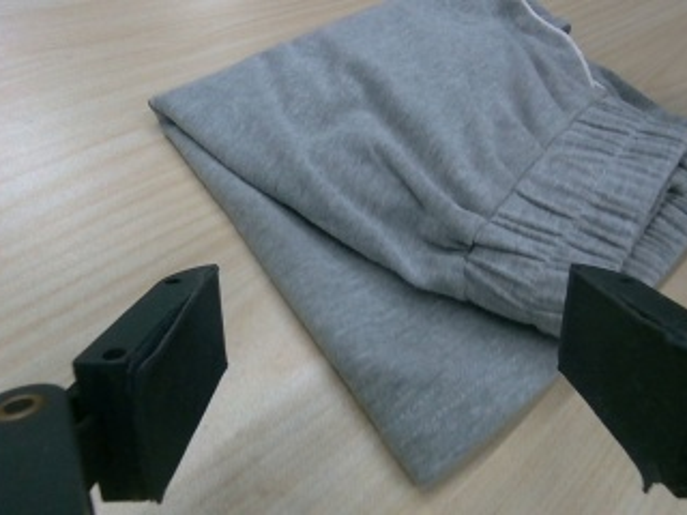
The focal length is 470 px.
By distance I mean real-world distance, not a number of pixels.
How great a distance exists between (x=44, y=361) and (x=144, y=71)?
15.5 centimetres

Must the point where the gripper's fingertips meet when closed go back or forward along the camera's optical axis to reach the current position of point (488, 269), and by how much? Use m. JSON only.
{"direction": "forward", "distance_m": 0.037}

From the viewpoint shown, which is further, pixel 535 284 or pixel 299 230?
pixel 299 230

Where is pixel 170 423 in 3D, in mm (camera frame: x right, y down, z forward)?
(-27, 26, 74)

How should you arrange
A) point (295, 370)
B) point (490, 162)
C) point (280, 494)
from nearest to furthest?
point (280, 494) < point (295, 370) < point (490, 162)

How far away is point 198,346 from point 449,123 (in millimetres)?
141

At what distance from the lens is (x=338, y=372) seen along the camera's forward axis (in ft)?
0.498

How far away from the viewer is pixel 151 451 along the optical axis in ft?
0.224

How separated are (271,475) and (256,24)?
0.250 m

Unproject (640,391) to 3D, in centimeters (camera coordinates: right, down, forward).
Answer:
(4.8, 2.2, 7.3)

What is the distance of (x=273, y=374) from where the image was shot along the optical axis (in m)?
0.149

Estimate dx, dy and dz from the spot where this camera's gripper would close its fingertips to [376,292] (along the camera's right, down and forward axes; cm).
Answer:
(-0.1, 0.5, 5.2)

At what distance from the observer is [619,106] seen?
0.654 feet

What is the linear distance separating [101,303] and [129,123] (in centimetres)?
9.4

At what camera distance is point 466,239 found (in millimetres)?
156

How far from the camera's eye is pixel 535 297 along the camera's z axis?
14.1 cm

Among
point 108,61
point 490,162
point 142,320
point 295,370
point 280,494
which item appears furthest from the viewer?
point 108,61

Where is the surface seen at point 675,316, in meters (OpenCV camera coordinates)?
(0.053, 0.009, 0.072)

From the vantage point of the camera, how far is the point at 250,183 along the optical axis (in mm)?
186

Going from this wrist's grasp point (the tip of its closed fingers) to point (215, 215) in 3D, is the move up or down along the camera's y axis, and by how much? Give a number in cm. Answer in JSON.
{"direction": "up", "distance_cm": 2.4}

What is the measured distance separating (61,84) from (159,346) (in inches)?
8.06

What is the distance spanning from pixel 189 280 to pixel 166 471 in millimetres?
33

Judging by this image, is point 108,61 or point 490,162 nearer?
point 490,162

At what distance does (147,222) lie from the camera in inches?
7.04

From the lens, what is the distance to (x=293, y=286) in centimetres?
16.1

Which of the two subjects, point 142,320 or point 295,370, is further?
point 295,370

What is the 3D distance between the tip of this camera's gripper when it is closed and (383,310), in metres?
0.049
